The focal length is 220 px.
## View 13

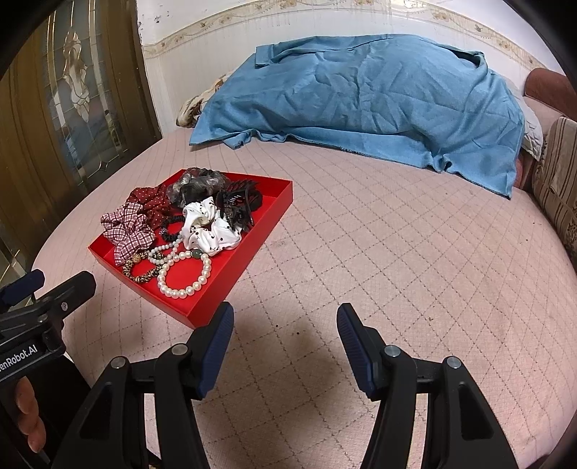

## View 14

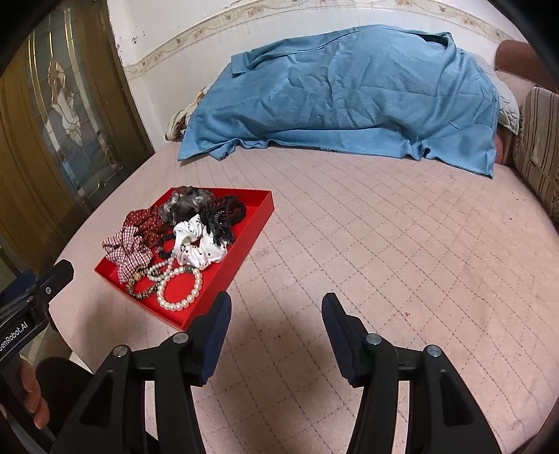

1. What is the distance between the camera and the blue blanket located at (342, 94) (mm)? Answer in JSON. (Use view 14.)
{"result_mm": 420}
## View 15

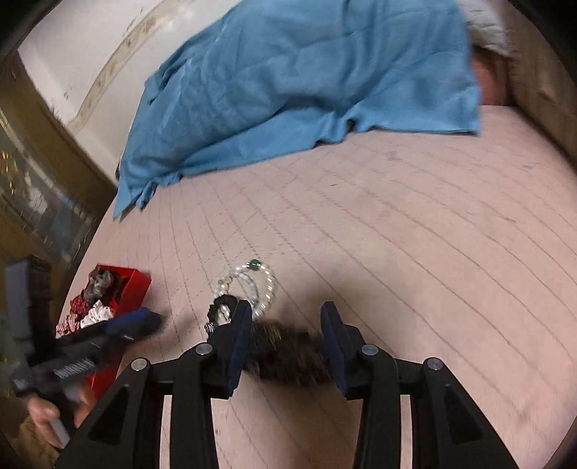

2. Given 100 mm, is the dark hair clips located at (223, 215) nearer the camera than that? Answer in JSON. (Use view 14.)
{"result": false}
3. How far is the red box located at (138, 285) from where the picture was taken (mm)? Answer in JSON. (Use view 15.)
{"result_mm": 277}
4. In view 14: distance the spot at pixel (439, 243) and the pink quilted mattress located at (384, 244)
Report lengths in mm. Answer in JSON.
{"result_mm": 89}
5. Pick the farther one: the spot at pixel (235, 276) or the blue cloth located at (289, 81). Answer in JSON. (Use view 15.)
{"result": "blue cloth located at (289, 81)"}
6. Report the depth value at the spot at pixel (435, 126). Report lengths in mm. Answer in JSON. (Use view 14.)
{"result_mm": 385}
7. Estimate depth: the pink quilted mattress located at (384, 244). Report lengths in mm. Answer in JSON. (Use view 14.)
{"result_mm": 259}
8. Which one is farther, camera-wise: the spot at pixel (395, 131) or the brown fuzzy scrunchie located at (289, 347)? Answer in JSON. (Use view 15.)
{"result": "spot at pixel (395, 131)"}
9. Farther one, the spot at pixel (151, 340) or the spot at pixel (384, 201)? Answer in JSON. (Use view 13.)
{"result": "spot at pixel (384, 201)"}
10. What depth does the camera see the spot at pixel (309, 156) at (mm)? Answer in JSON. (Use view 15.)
{"result_mm": 322}
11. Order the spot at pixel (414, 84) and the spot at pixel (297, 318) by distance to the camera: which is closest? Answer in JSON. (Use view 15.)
{"result": "spot at pixel (297, 318)"}
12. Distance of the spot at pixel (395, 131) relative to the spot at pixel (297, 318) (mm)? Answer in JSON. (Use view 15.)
{"result_mm": 297}
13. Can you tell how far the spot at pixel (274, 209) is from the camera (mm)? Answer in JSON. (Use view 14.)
{"result_mm": 347}
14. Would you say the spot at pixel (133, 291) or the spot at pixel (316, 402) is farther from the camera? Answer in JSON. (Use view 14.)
{"result": "spot at pixel (133, 291)"}
